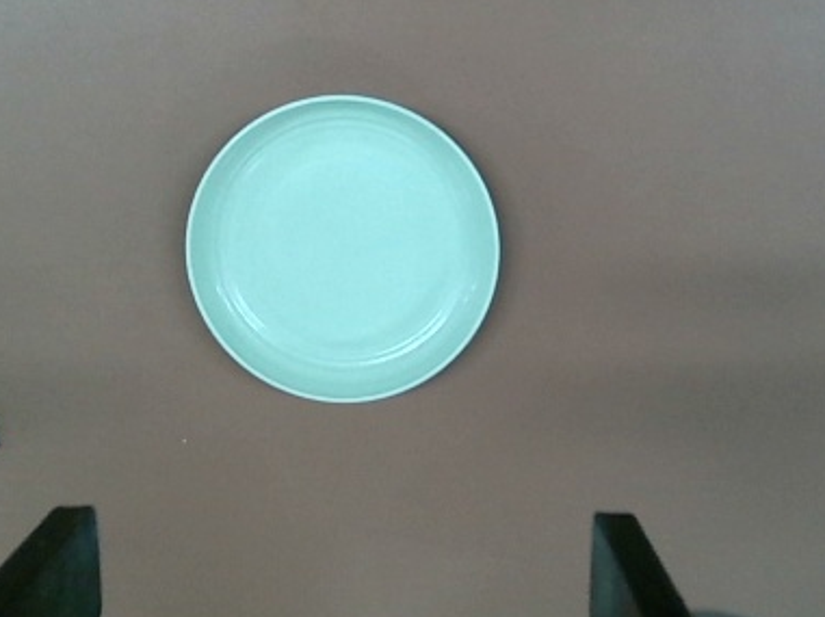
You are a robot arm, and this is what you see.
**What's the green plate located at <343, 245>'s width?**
The width of the green plate located at <343, 245> is 0.201 m.

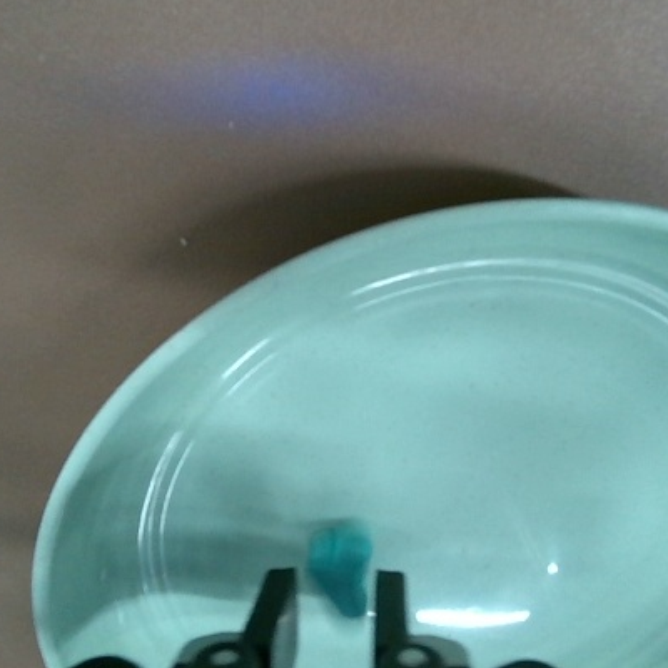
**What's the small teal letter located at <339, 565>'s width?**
The width of the small teal letter located at <339, 565> is 0.015 m.

